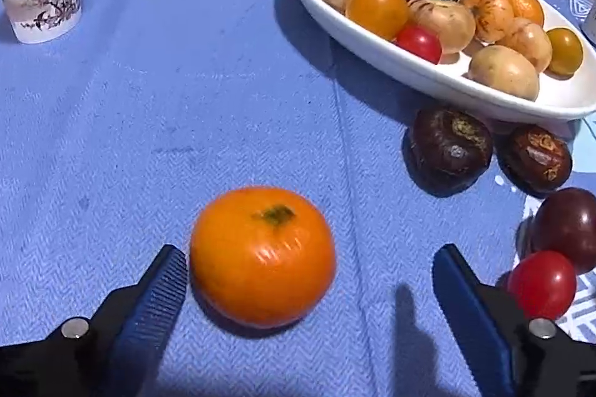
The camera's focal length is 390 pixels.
If the plum seen at <569, 222> were turned to face the mandarin seen at <262, 256>, would it be facing to the right or left in the photo? Answer in JSON. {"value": "left"}
Cutting the print down the middle and keeping only the right piece, would you still have most of the plum seen at <569, 222>? Answer in JSON. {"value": "yes"}
